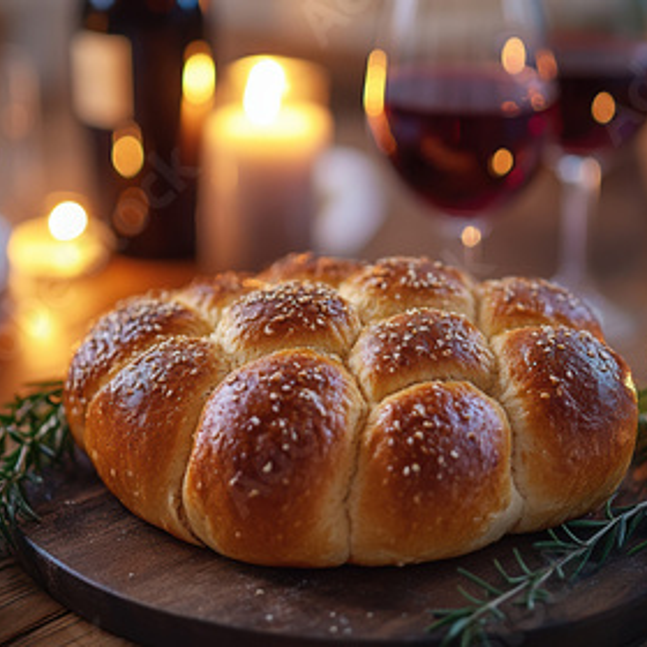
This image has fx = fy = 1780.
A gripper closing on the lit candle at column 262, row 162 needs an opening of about 2.5 inches.
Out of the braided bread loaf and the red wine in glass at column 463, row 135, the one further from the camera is the red wine in glass.
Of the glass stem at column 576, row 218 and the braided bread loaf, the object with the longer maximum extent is the braided bread loaf.
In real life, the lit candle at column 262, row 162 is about 4.9 inches long.
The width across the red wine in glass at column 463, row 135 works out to 3.4 inches.
